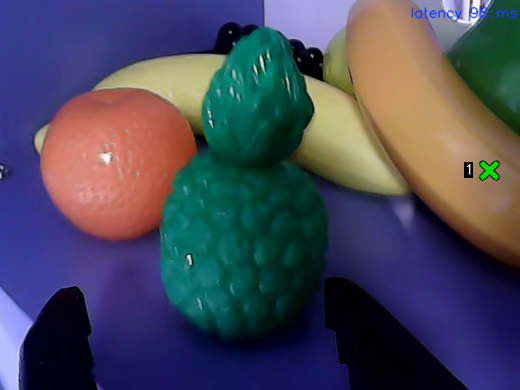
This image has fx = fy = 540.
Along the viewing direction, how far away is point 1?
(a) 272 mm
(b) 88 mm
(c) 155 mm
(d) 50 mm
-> c
